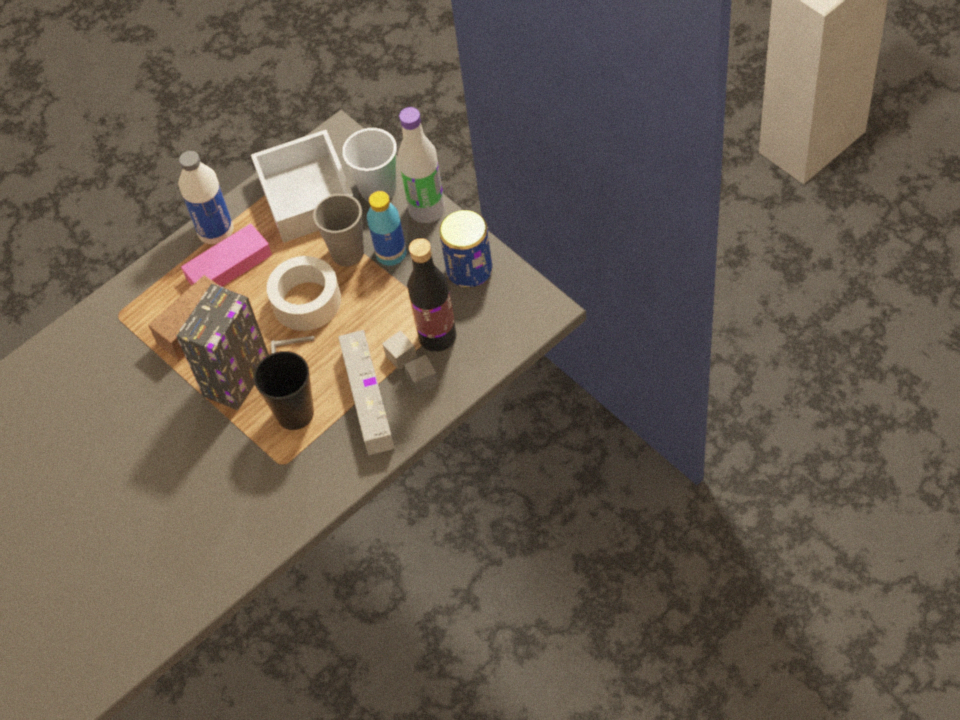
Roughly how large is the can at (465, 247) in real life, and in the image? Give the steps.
Physical size ≈ 12.4 cm
Edges: (459, 211), (473, 286)
Size in the image = √((473 − 459)² + (286 − 211)²) = 76 px
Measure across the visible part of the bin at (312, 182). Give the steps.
Physical size ≈ 13.2 cm
Edges: (267, 199), (342, 171)
Size in the image = √((342 − 267)² + (199 − 171)²) = 80 px
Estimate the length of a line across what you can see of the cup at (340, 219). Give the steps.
Physical size ≈ 11.3 cm
Edges: (329, 196), (359, 260)
Size in the image = √((359 − 329)² + (260 − 196)²) = 71 px
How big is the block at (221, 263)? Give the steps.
Physical size ≈ 13.7 cm
Edges: (190, 283), (263, 238)
Size in the image = √((263 − 190)² + (283 − 238)²) = 86 px
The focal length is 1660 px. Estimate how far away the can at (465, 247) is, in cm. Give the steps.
Distance = focal length × physical size / size in the image = 1660 × 12.4 / 76 = 270.8 cm
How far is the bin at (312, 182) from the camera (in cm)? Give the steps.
Distance = focal length × physical size / size in the image = 1660 × 13.2 / 80 = 273.9 cm
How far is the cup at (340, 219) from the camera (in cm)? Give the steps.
Distance = focal length × physical size / size in the image = 1660 × 11.3 / 71 = 264.2 cm
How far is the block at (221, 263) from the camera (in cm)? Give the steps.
Distance = focal length × physical size / size in the image = 1660 × 13.7 / 86 = 264.4 cm
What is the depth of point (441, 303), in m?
2.444
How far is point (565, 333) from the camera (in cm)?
256.1
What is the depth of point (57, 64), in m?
4.216
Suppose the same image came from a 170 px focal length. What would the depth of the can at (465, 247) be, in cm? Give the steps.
Distance = focal length × physical size / size in the image = 170 × 12.4 / 76 = 27.7 cm
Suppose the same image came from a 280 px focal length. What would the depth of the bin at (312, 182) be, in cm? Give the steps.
Distance = focal length × physical size / size in the image = 280 × 13.2 / 80 = 46.2 cm
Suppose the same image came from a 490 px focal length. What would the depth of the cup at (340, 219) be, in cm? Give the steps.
Distance = focal length × physical size / size in the image = 490 × 11.3 / 71 = 78.0 cm
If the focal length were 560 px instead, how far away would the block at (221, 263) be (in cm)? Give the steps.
Distance = focal length × physical size / size in the image = 560 × 13.7 / 86 = 89.2 cm
